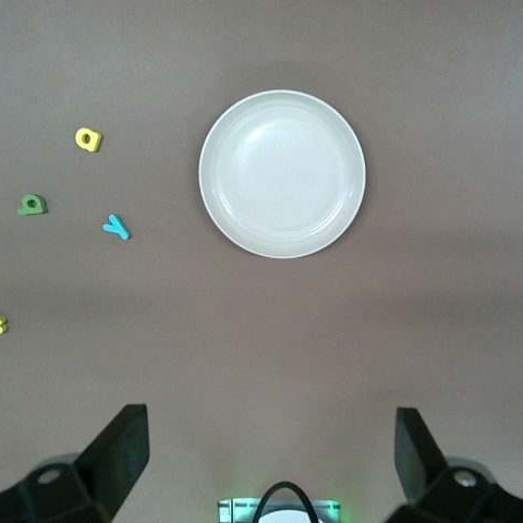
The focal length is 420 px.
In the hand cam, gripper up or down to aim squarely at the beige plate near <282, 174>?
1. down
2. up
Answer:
2.
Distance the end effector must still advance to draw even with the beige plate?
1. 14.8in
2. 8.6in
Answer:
1.
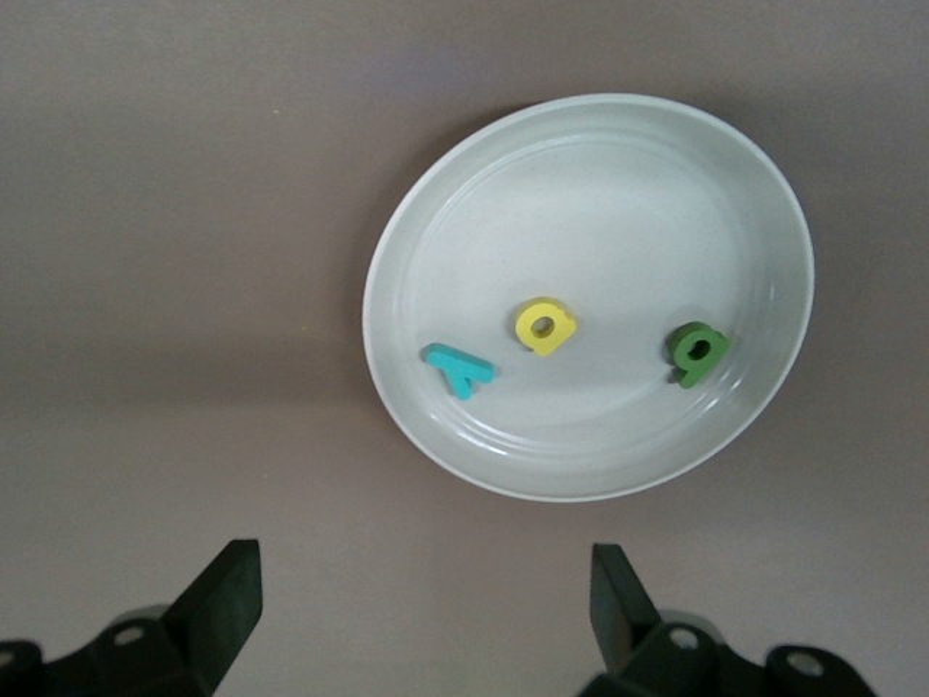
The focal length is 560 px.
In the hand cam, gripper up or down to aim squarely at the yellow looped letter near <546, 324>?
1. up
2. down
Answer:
1.
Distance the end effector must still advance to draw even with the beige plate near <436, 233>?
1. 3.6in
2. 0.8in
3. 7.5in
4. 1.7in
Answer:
1.
